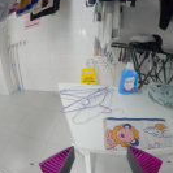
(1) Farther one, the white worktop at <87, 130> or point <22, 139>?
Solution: point <22, 139>
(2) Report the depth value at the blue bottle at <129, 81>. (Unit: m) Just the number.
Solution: 0.76
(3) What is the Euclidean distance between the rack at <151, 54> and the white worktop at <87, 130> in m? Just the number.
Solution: 1.21
